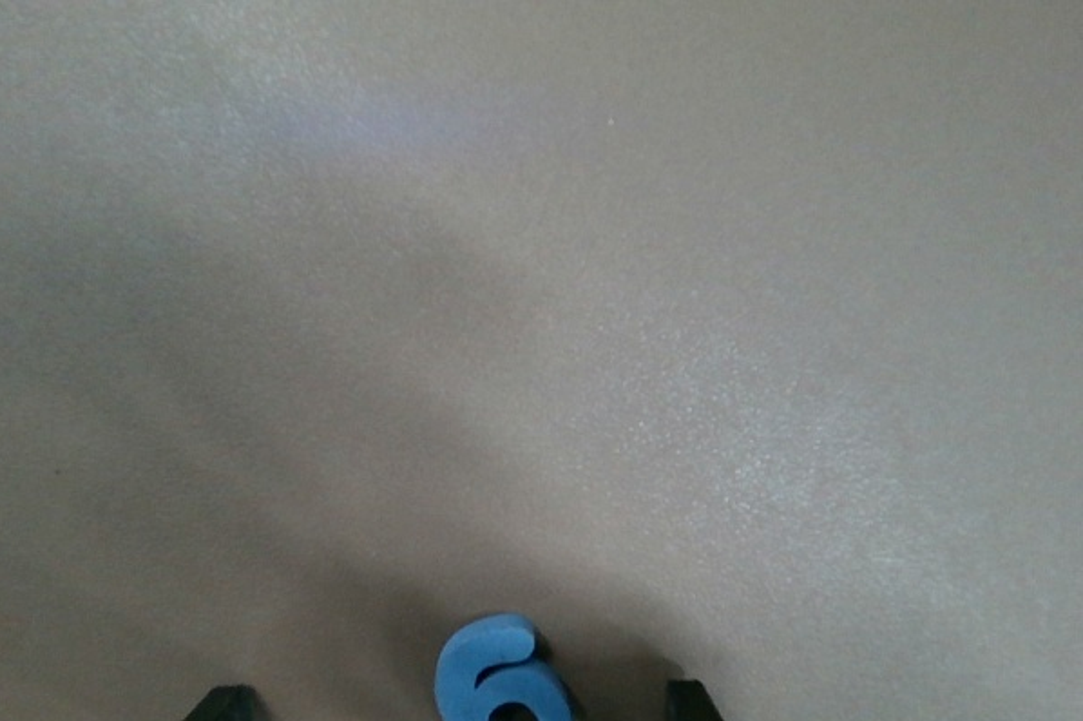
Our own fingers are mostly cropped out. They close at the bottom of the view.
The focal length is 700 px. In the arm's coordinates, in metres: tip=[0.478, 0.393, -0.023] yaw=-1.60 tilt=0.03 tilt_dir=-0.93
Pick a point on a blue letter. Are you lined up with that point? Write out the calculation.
Blue letter: pixel (504, 707)
Spot straight below the gripper: (461, 692)
Gap right in the picture ≈ 0.010 m
Gap up in the picture ≈ 0.006 m (as if seen from straight overhead; perspective puts the point's pixel below the landing spot)
Picture right, in the arm's axes = (cos(yaw), sin(yaw)) = (cos(-1.60), sin(-1.60)) = (-0.029, -1.000)
Picture up, in the arm's axes = (-sin(yaw), cos(yaw)) = (1.000, -0.029)
Move = gap right · picture right + gap up · picture up = 0.010 · (-0.029, -1.000) + 0.006 · (1.000, -0.029) = (0.006, -0.010) m
New position = tip + move = (0.478, 0.393) + (0.006, -0.010) = (0.484, 0.383) m
Distance to move = √(0.006² + (-0.010)²) = 0.012 m
Lined up (within 0.02 m)? 0.012 < 0.02, so yes
